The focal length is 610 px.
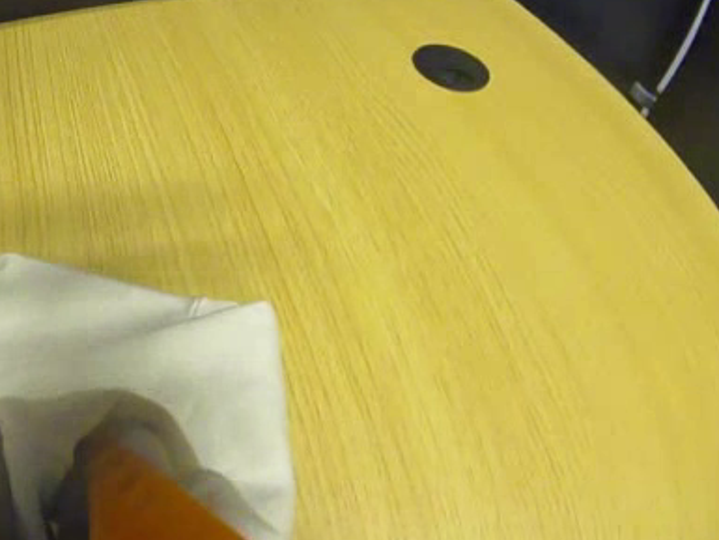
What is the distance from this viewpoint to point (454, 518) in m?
0.23

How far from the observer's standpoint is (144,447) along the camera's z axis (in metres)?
0.14

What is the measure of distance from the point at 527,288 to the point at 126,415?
0.22 meters

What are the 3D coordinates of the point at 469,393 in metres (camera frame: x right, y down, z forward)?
(0.054, 0.060, 0.263)

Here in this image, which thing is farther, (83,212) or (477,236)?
(477,236)

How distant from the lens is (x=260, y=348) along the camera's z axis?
0.24m

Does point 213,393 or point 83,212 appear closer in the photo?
point 213,393

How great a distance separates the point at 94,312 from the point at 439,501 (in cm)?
17.1

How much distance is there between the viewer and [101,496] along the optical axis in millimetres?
109

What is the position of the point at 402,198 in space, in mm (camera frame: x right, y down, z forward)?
(24, -40, 322)

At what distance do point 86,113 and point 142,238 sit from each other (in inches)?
4.18

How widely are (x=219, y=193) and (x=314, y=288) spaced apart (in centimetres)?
7.5

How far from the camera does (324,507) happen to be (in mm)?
220

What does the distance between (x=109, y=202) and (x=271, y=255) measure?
0.09 metres

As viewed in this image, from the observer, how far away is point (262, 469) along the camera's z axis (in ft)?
0.71

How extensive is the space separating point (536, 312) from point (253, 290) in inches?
5.73

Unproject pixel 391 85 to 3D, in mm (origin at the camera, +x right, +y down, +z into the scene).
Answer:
(27, -129, 379)

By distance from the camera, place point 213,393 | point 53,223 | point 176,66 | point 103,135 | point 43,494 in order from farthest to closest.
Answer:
point 176,66, point 103,135, point 53,223, point 213,393, point 43,494

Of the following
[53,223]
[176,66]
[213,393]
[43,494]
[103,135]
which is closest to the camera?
[43,494]

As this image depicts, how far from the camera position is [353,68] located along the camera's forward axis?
0.38 meters

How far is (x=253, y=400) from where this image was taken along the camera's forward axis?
8.99 inches

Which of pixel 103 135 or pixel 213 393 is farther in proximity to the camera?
pixel 103 135

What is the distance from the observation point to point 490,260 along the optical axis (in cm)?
31.1
